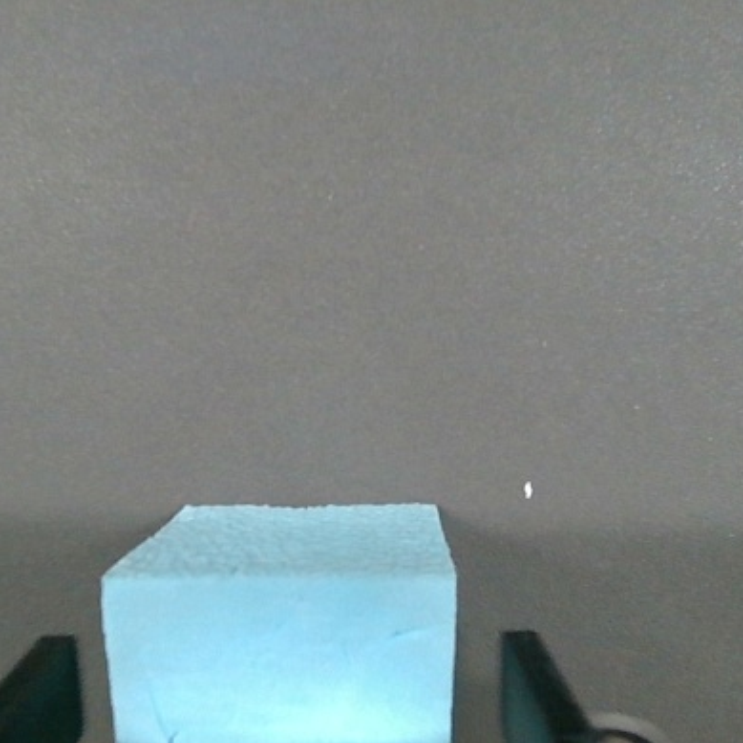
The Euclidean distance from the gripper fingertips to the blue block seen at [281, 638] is 3.7 centimeters.
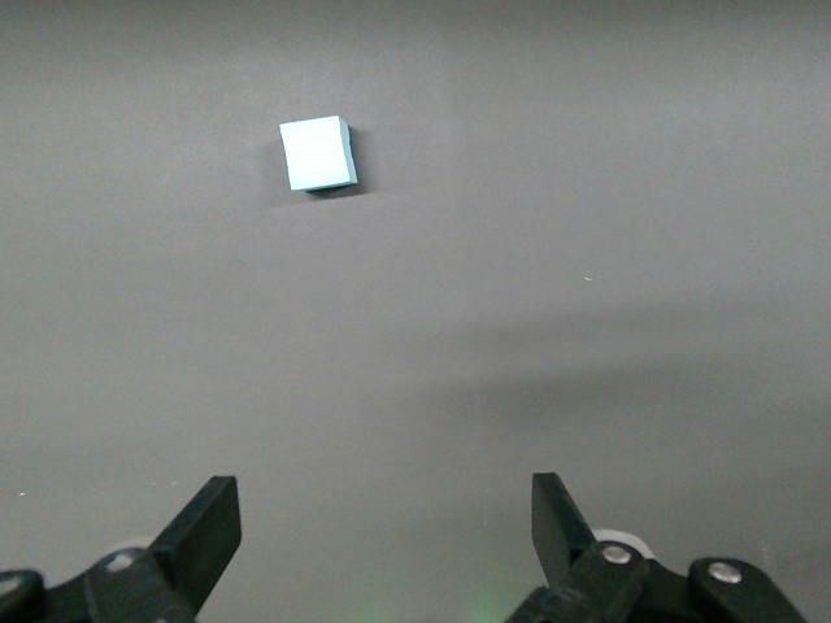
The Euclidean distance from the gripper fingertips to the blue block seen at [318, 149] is 39.9 centimeters.
